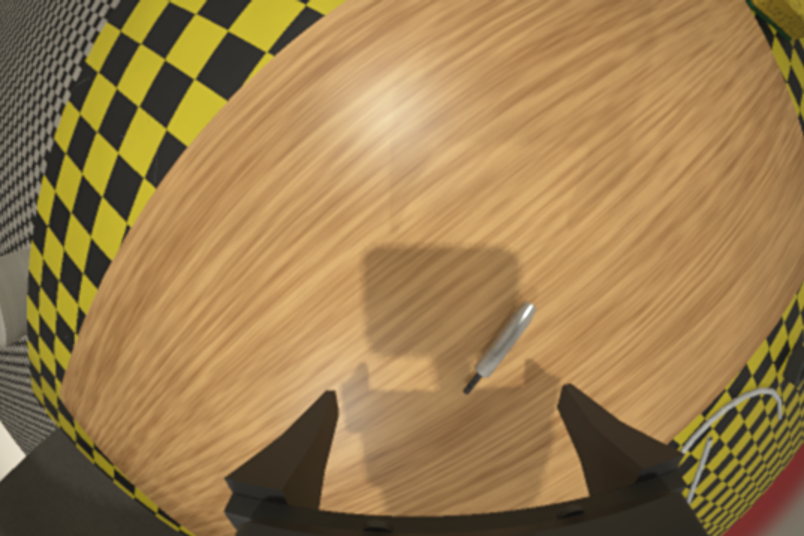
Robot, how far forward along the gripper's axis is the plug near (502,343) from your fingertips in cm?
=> 4.8 cm
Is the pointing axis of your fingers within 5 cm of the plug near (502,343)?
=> yes
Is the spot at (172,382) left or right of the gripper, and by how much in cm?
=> left 16.0 cm
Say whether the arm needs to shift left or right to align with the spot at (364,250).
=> left
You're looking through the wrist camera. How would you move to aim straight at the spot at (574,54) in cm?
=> right 6.2 cm; up 12.8 cm
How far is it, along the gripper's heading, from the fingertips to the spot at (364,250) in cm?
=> 5.7 cm
